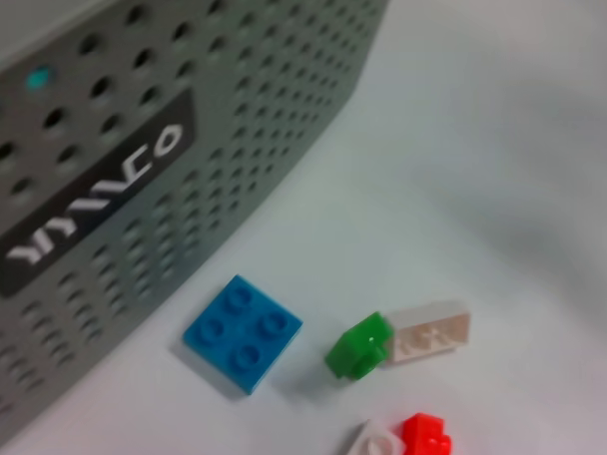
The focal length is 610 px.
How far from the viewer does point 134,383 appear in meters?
0.212

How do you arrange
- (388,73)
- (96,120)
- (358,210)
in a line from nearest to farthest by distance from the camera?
(96,120) < (358,210) < (388,73)

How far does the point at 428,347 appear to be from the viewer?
230 millimetres

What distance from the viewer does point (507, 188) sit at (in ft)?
0.914

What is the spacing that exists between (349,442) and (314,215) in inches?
3.63

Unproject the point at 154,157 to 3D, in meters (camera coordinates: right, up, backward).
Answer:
(-0.034, 0.016, -0.138)

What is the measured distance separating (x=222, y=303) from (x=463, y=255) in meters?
0.105

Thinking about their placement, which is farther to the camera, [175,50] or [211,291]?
[211,291]

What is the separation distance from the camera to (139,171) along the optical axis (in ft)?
0.446

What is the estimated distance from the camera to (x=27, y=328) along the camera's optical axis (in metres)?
0.142

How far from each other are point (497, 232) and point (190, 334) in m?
0.139

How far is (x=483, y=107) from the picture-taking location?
30.1 cm

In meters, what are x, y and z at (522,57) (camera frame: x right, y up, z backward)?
(0.114, 0.089, -0.322)

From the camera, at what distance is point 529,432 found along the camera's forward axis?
226 millimetres

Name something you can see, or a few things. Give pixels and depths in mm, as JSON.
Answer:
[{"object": "white block", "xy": [430, 330], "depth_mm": 228}, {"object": "green block", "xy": [360, 345], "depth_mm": 199}, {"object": "blue plate block", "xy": [242, 332], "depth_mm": 216}]

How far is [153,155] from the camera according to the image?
0.448 ft

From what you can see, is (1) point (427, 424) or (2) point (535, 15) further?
(2) point (535, 15)

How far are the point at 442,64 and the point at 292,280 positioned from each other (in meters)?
0.146
